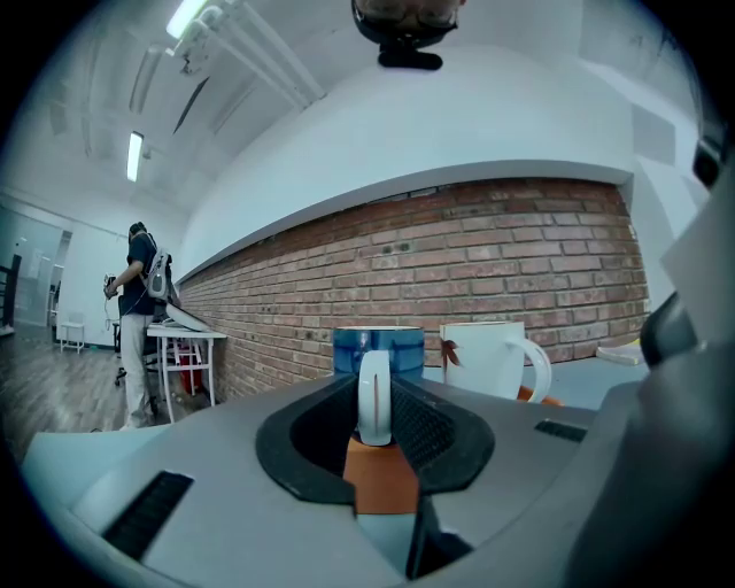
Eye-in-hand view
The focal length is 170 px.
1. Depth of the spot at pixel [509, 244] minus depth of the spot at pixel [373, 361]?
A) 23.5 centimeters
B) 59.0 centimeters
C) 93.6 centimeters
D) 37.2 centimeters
D) 37.2 centimeters
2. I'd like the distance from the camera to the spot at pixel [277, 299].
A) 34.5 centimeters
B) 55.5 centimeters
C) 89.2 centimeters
C) 89.2 centimeters
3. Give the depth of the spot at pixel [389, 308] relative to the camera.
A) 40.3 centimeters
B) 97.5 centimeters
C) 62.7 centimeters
C) 62.7 centimeters
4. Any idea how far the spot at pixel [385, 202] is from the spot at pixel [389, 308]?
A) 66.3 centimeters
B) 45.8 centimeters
B) 45.8 centimeters
